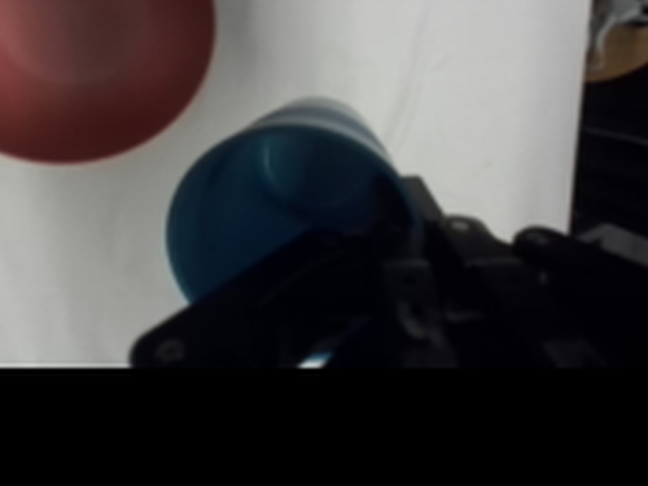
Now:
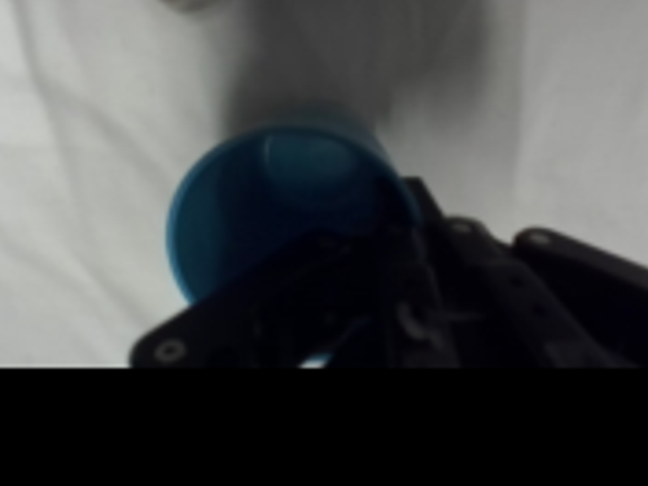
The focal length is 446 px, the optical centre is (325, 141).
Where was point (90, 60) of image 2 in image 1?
out of view
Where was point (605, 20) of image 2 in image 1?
[151, 183]
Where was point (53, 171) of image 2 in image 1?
out of view
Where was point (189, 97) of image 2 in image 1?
out of view
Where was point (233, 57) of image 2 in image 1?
out of view
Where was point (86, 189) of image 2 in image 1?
out of view
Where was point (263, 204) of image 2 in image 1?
moved
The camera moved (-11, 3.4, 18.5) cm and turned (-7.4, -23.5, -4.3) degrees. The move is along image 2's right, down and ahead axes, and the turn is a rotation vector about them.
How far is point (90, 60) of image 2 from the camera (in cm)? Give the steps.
Match in image 1: out of view, so can't triangulate
Estimated depth ≈ 19.8 cm
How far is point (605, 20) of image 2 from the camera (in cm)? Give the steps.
Match in image 1: (151, 183)
Lens distortion: small
Without the rotation = (151, 183) rotated by (7.4, 23.5, 4.3) degrees = (342, 118)
Parallax in x = 342 − 605 = -263 px
Pixels from centre = 342 − 325 = 17 px
Depth = (focal length × move right − pixels from centre × move ahead) ÷ parallax = (446 × (-11) − 17 × 18.5) ÷ (-263) = (-4906 − 314.5) ÷ (-263) = -5220.5 ÷ (-263) = 19.8 cm
